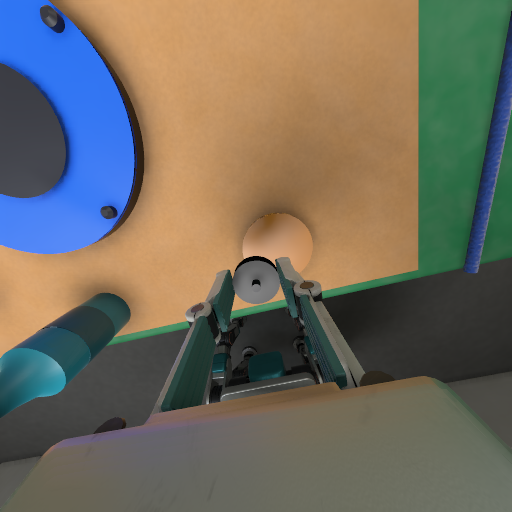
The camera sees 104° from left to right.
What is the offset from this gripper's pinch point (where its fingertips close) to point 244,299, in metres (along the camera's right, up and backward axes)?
(-0.010, -0.017, -0.017)

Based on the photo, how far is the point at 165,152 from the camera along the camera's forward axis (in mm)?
254

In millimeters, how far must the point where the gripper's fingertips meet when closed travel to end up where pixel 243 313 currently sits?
177

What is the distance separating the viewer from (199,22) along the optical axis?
215 millimetres

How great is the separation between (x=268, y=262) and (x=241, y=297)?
0.138 feet

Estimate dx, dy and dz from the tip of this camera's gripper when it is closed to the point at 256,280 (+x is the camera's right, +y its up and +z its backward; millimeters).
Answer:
(1, 2, -8)

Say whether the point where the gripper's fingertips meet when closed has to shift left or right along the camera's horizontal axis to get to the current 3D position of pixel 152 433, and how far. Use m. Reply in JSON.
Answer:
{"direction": "left", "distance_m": 0.023}

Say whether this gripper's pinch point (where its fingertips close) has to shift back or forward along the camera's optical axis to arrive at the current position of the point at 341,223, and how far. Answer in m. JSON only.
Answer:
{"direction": "forward", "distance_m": 0.112}

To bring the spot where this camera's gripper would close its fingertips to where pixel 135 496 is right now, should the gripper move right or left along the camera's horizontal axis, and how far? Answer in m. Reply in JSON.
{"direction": "left", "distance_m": 0.021}

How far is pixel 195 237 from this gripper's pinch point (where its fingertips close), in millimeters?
155

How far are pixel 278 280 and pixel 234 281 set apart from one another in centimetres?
4.0

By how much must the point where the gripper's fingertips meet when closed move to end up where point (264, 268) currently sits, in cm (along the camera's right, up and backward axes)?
(0.8, 1.3, -0.7)

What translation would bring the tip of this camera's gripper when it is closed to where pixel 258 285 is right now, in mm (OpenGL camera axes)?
(3, -1, -1)

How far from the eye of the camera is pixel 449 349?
1.249 metres

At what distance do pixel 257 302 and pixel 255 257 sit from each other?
43 mm

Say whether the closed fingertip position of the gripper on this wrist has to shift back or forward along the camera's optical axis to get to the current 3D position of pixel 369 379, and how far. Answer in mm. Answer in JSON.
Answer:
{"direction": "back", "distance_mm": 121}

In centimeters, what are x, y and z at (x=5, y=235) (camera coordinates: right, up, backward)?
(-33.0, 2.7, -26.0)

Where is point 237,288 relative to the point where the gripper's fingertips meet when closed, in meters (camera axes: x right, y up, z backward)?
(-0.017, -0.006, -0.013)

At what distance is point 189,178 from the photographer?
264 mm

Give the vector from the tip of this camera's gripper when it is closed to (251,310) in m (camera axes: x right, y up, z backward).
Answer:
(-0.007, -0.066, -0.158)
